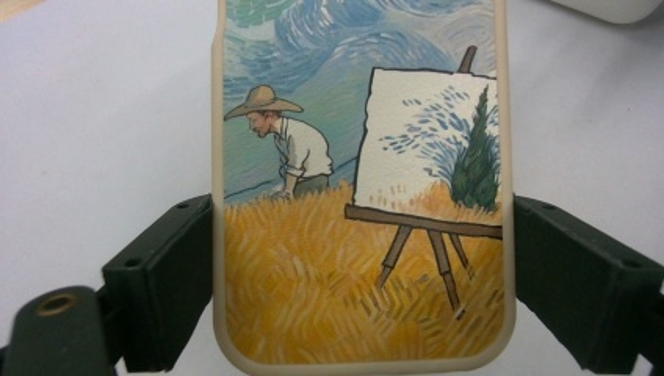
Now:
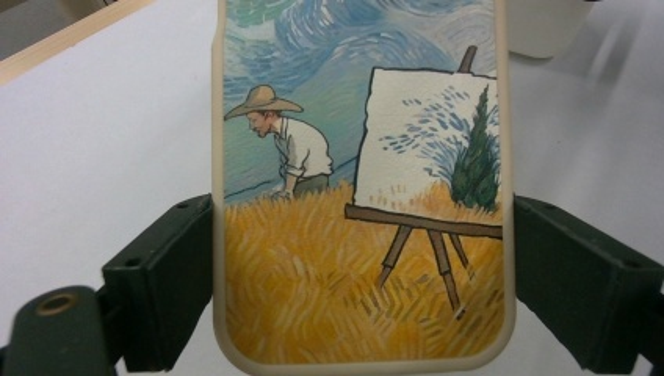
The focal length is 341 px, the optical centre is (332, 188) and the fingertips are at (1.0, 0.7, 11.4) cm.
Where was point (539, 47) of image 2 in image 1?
[617, 12]
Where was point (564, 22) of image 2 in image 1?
out of view
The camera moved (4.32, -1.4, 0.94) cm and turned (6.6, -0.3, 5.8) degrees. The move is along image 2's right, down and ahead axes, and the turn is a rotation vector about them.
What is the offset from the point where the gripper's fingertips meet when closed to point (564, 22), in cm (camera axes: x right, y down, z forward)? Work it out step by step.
Match in image 1: out of view, so can't triangulate
Depth by eye ≈ 21.7 cm
Right of the camera ≈ 15.0 cm
Down from the camera ≈ -10.7 cm
From the fingertips = (right, down, depth) - fingertips = (15.0, -10.7, 21.7) - (1.0, 0.7, 11.4) = (14.0, -11.4, 10.3) cm
If I closed now, would that point be between the fingertips? no
